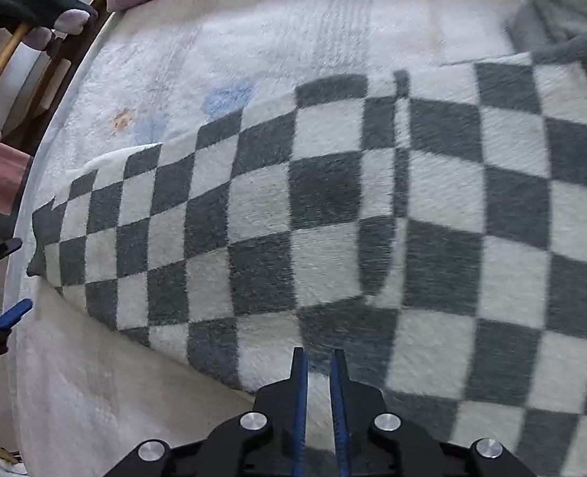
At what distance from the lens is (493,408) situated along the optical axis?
0.393 ft

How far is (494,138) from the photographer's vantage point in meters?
0.156

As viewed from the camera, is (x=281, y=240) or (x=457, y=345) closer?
(x=457, y=345)

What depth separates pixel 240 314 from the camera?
0.176 metres

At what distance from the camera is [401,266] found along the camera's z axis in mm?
153

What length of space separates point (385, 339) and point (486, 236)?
7.3 centimetres

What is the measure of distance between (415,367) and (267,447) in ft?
0.311

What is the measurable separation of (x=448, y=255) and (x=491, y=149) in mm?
69

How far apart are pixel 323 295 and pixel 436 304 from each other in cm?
5.6

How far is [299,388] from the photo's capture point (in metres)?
0.099

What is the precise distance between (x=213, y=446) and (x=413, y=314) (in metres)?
0.113

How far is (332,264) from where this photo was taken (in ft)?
0.534

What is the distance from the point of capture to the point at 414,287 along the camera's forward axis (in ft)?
0.491

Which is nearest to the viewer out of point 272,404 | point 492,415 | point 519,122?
point 272,404

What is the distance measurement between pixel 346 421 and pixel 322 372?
77mm

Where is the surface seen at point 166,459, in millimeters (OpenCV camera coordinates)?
(-33, 53, 64)

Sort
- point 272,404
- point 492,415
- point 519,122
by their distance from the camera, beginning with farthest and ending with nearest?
point 519,122 → point 492,415 → point 272,404

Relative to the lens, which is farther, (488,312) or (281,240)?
(281,240)

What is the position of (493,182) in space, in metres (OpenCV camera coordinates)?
(0.105, -0.033, 0.150)

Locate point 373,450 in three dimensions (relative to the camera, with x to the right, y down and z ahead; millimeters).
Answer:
(20, 53, 68)

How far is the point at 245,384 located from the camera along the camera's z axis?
0.541 feet

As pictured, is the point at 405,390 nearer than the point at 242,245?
Yes

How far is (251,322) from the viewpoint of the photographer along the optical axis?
172 mm
